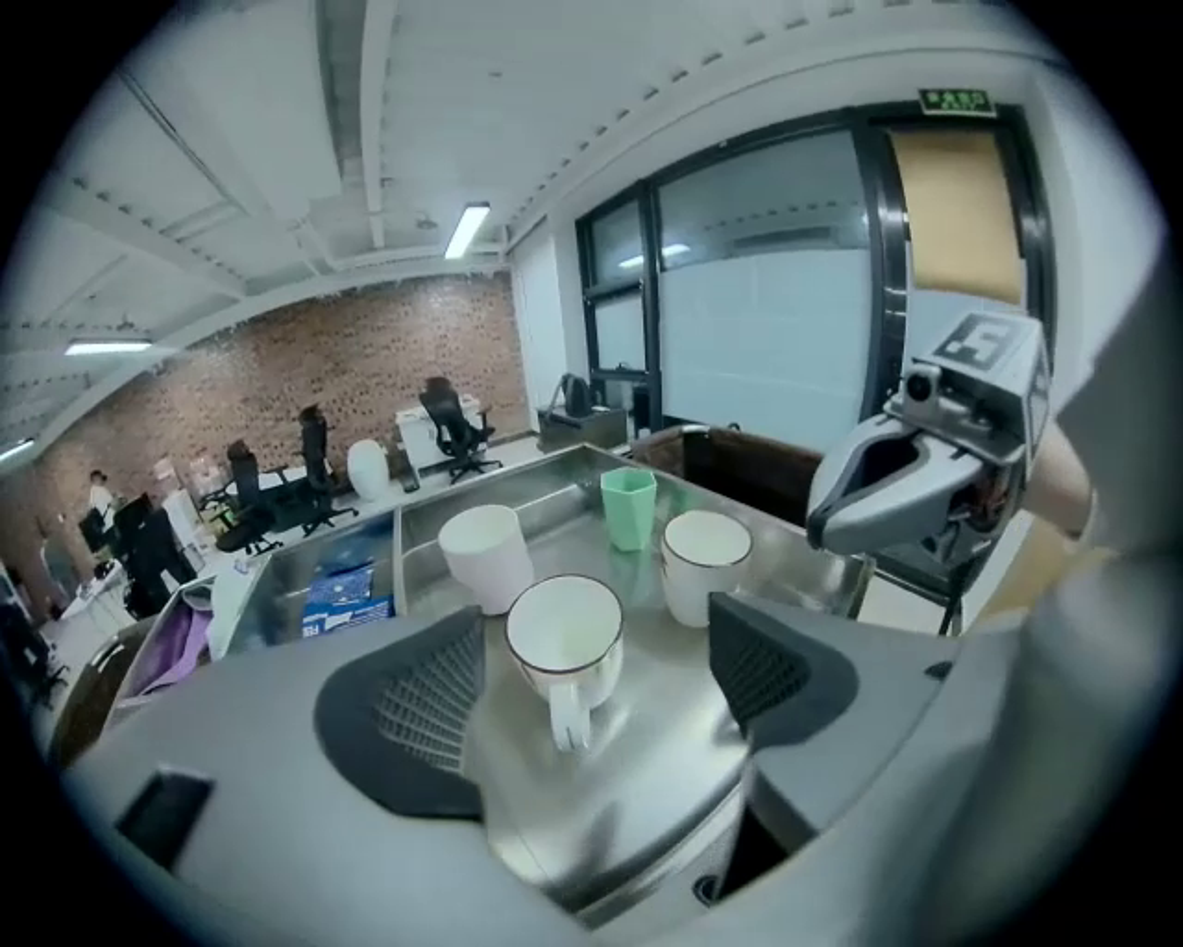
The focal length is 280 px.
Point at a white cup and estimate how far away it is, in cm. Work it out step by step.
Pixel: (483, 544)
Endpoints: (453, 574), (525, 544)
Span in the image = √((525 − 453)² + (574 − 544)²) = 78 px
Actual span ≈ 7.5 cm
Depth = focal length × actual span ÷ span in the image = 280 × 7.5 ÷ 78 = 26.9 cm
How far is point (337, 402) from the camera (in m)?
2.612
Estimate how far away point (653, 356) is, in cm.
234.2
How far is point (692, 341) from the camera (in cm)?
205.2
